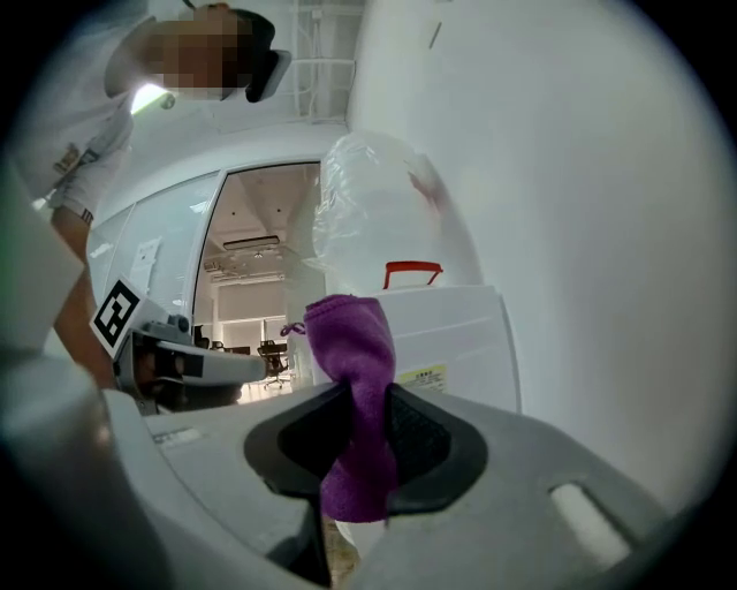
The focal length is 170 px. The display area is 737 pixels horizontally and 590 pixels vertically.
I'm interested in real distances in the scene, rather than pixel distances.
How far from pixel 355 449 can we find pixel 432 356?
138 millimetres

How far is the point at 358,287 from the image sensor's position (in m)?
0.310

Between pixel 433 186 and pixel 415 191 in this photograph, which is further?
pixel 433 186

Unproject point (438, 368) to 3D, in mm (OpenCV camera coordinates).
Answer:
(83, 89, 192)

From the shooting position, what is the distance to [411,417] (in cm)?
7.2

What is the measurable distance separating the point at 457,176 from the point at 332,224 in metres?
0.275

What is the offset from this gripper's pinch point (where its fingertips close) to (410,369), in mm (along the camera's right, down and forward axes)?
(54, 33, 80)

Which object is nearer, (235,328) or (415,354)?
(415,354)

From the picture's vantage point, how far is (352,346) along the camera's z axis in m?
0.102

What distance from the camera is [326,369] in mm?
103

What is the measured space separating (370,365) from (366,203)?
255 mm

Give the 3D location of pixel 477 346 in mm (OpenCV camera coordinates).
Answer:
(147, 71, 208)

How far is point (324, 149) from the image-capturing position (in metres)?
1.374

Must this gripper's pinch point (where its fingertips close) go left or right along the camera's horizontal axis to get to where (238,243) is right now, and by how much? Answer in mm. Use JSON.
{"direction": "left", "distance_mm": 2837}

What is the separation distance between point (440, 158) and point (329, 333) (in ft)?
1.485

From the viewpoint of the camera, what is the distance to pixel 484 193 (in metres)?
0.247

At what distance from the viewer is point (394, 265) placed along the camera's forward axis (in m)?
0.274

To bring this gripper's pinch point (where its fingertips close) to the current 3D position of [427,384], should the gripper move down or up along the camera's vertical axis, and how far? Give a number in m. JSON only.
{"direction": "down", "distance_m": 0.053}

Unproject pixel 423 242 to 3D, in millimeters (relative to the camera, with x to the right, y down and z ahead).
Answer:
(95, -91, 292)

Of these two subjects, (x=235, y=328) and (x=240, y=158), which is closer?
(x=240, y=158)

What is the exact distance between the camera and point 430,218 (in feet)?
1.032

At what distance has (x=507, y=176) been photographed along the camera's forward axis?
7.73 inches

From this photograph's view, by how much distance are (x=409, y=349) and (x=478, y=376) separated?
4.31 inches

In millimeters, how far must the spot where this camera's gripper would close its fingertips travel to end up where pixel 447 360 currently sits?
140

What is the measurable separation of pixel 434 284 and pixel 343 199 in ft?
0.765

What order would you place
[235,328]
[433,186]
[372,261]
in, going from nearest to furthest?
1. [372,261]
2. [433,186]
3. [235,328]

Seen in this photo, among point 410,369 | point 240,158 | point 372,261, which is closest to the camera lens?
point 410,369
